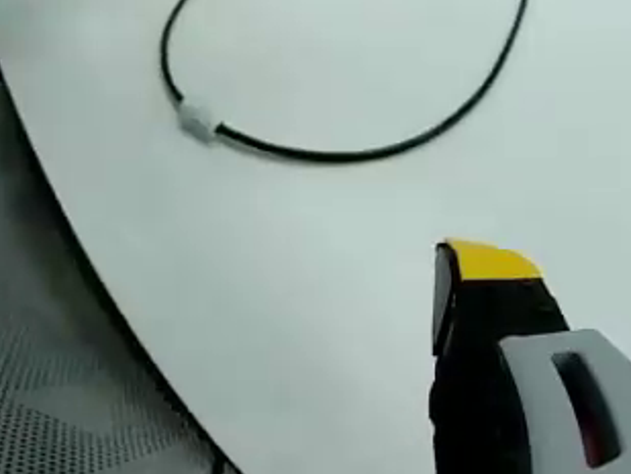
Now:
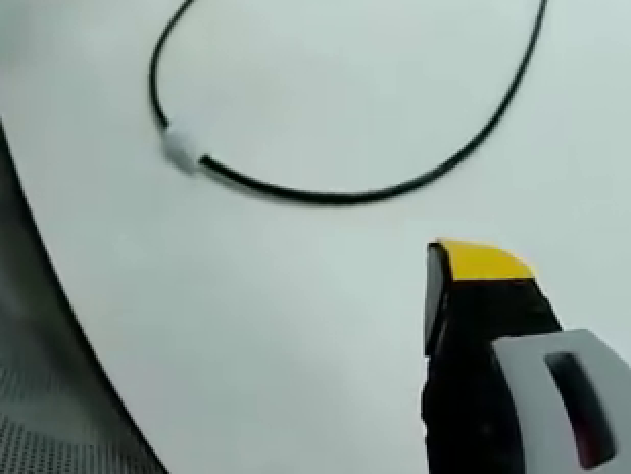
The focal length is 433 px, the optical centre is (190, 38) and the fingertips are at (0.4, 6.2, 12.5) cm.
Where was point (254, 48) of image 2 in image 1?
[258, 27]
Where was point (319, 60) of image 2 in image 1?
[319, 35]
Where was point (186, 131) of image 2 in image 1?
[200, 105]
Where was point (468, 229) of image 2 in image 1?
[467, 212]
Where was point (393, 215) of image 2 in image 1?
[390, 175]
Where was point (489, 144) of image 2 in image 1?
[480, 109]
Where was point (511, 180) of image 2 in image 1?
[502, 144]
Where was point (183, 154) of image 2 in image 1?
[198, 124]
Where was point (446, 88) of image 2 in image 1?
[437, 59]
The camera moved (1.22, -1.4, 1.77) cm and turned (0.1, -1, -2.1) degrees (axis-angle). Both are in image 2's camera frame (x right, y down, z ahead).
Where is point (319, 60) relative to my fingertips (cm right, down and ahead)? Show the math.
In image 1: (319, 35)
Lens distortion: small
Corrected for the turn = (319, 35) rotated by (-0.1, 1, 2.1) degrees = (327, 41)
Shift in y = 41 - 60 = -19 px
Pixels from centre = 41 - 38 = 3 px
Depth = (focal length * move down - pixels from centre * move ahead) / shift = (433 * (-1.4) - 3 * 1.77) / (-19) = (-606.2 - 5.31) / (-19) = -611.51 / (-19) = 32.2 cm
Right of the camera ≈ 9.9 cm
Down from the camera ≈ 1.7 cm
Offset = (right, down, depth) - fingertips = (9.9, 1.7, 32.2) - (0.4, 6.2, 12.5) = (9.5, -4.5, 19.7) cm
Is that point where the fingertips would close? no
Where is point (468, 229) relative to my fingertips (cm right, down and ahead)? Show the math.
In image 1: (467, 212)
Lens distortion: too large to triangulate
Depth by eye ≈ 19.1 cm
Right of the camera ≈ 15.7 cm
Down from the camera ≈ 10.9 cm
Offset = (right, down, depth) - fingertips = (15.7, 10.9, 19.1) - (0.4, 6.2, 12.5) = (15.3, 4.7, 6.6) cm
Is that point where the fingertips would close? no
